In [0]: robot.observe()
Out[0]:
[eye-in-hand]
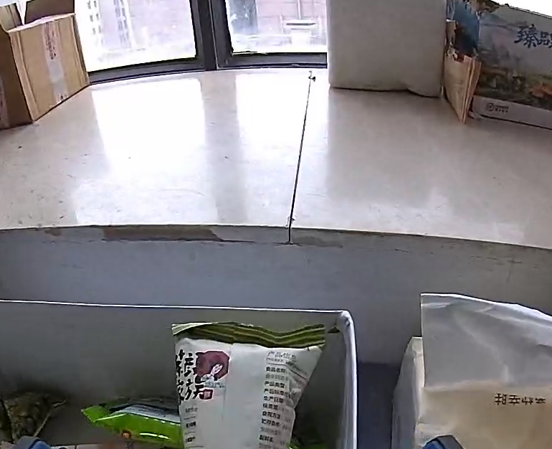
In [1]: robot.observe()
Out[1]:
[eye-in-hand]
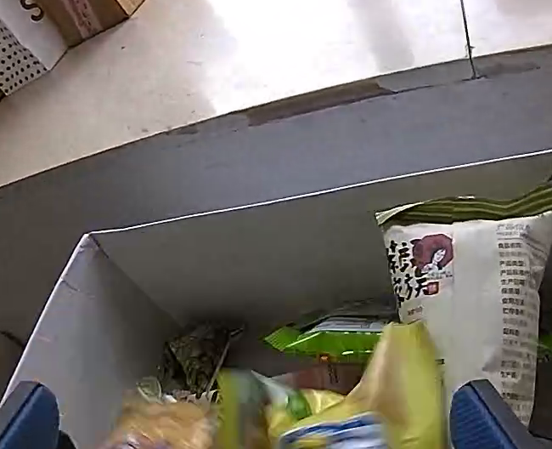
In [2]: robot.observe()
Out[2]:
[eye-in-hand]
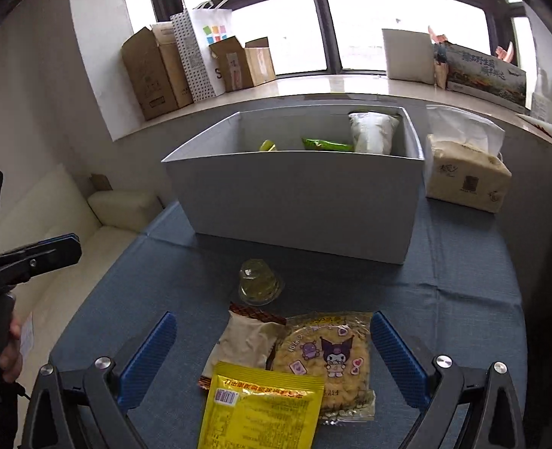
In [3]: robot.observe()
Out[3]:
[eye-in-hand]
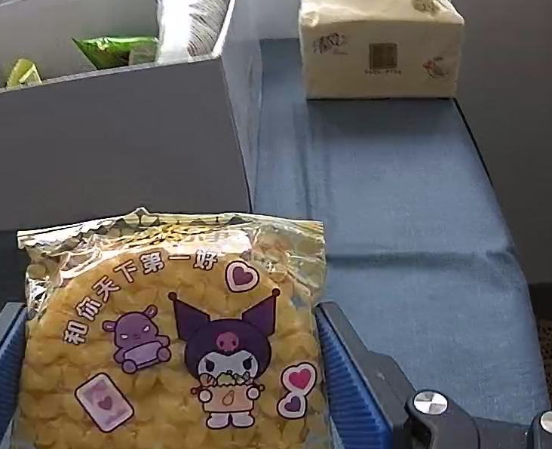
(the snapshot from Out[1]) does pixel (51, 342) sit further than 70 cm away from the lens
no
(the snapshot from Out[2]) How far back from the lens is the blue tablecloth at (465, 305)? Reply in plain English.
The blue tablecloth at (465, 305) appears at a camera distance of 16.3 cm.
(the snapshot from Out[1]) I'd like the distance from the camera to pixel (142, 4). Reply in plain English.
The z-distance from the camera to pixel (142, 4) is 66.1 cm.
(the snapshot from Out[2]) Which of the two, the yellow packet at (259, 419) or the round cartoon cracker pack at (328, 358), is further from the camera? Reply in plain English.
Between the yellow packet at (259, 419) and the round cartoon cracker pack at (328, 358), the more distant from the lens is the round cartoon cracker pack.
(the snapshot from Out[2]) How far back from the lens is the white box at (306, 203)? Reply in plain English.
The camera's distance to the white box at (306, 203) comes out to 22.0 cm.
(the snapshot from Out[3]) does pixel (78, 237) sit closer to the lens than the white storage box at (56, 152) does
yes
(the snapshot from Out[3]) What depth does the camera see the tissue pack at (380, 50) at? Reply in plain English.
The tissue pack at (380, 50) has a depth from the camera of 34.7 cm.
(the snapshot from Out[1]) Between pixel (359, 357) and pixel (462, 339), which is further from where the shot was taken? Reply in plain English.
Out of pixel (462, 339) and pixel (359, 357), the one further from the camera is pixel (359, 357).
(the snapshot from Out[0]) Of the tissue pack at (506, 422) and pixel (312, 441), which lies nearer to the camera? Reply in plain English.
Depth-wise, of the tissue pack at (506, 422) and pixel (312, 441), the nearer is the tissue pack at (506, 422).
